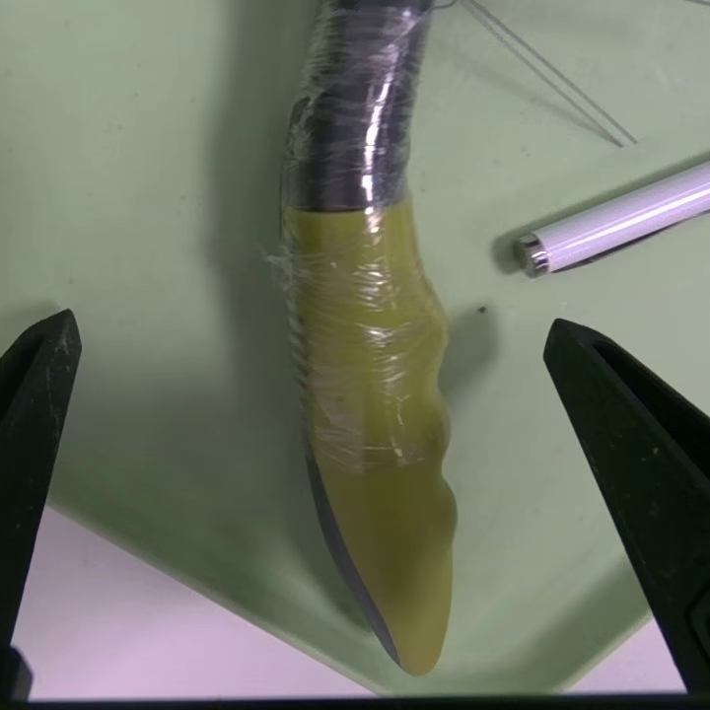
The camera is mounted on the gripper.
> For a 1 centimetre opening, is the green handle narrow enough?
no
